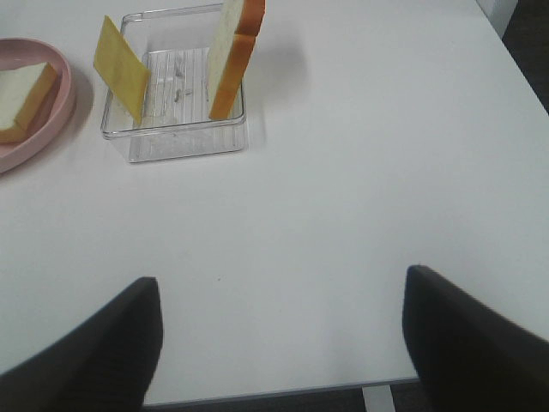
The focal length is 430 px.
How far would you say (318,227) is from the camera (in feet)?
1.23

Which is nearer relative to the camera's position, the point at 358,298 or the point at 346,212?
the point at 358,298

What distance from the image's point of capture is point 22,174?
43.2cm

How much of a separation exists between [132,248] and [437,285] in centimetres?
32.0

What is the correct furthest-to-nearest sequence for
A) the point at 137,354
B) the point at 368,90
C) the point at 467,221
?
1. the point at 368,90
2. the point at 467,221
3. the point at 137,354

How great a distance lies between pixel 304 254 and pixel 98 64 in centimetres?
25.8

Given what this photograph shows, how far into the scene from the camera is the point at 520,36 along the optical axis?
5.245 ft

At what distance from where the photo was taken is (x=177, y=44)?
0.52m

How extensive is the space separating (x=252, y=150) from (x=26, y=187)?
0.22 metres

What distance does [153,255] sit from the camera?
372mm

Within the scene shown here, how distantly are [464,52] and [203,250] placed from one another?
14.36 inches

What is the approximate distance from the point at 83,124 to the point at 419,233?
1.184 feet

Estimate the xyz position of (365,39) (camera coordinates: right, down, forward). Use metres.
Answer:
(0.109, -0.179, 0.515)

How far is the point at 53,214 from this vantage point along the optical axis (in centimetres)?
40.3

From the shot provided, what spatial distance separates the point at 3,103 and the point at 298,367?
40.1 cm

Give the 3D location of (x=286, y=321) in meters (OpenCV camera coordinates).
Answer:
(0.010, 0.101, 0.331)

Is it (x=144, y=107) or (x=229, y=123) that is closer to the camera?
(x=229, y=123)

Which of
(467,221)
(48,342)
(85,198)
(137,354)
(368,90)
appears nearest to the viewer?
(137,354)

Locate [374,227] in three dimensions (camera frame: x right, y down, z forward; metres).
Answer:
(0.087, 0.032, 0.372)

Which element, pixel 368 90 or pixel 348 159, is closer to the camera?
pixel 348 159

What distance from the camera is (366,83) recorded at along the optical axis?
1.550 feet

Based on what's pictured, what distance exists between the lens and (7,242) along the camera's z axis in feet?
1.27

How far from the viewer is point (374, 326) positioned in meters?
0.33
